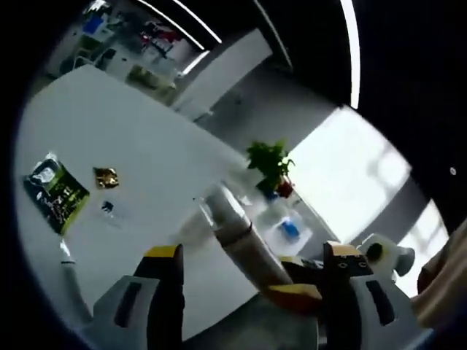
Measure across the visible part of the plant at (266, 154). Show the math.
Actual span ≈ 32.5 cm
Edge pixels: (257, 141), (283, 177)
Span in the image = √((283 - 257)² + (177 - 141)²) = 44 px
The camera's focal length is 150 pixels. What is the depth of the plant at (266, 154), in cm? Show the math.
Distance from the camera = focal length · actual span / span in the image = 150 · 32.5 / 44 = 110.8 cm
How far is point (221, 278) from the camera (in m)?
0.313
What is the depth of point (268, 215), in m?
0.863
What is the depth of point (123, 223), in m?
0.217
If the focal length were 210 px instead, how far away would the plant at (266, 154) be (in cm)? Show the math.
Distance from the camera = focal length · actual span / span in the image = 210 · 32.5 / 44 = 155.1 cm
